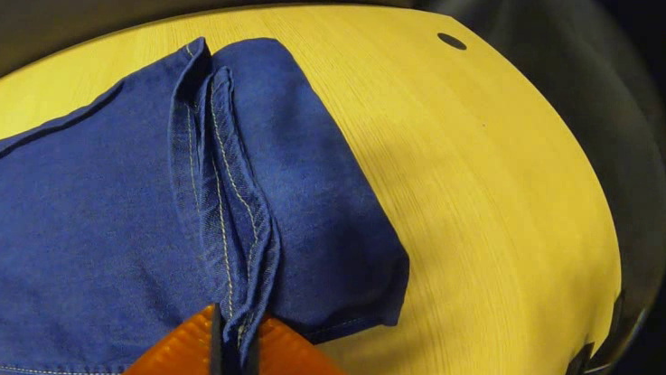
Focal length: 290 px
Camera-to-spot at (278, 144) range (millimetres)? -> Approximately 153 mm
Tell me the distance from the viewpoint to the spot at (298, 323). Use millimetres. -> Approximately 117 mm
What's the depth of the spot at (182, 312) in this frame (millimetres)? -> Approximately 105 mm
